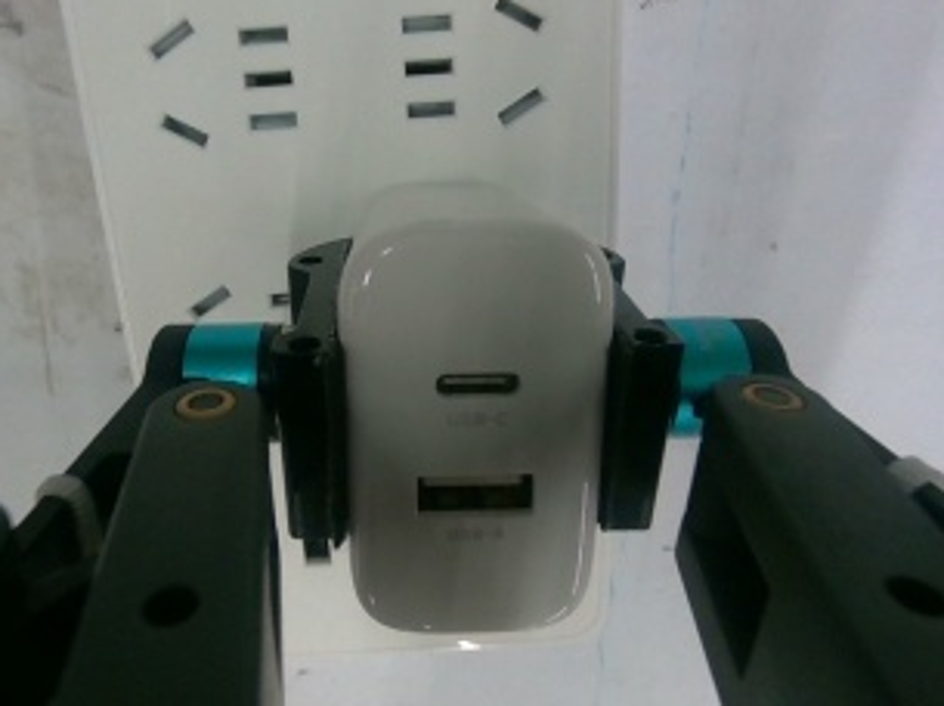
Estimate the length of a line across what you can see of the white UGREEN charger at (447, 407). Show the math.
Real span ≈ 3.0 cm
Edge pixels: (348, 407), (601, 407)
Span in pixels = 601 − 348 = 253 px
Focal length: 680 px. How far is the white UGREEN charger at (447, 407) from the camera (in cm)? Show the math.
Depth = focal length × real span ÷ span in pixels = 680 × 3.0 ÷ 253 = 8.1 cm
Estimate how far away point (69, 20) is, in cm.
10.3
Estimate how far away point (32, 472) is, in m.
0.158
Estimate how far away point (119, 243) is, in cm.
11.3
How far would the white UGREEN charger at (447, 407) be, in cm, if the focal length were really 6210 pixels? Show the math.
Depth = focal length × real span ÷ span in pixels = 6210 × 3.0 ÷ 253 = 73.6 cm
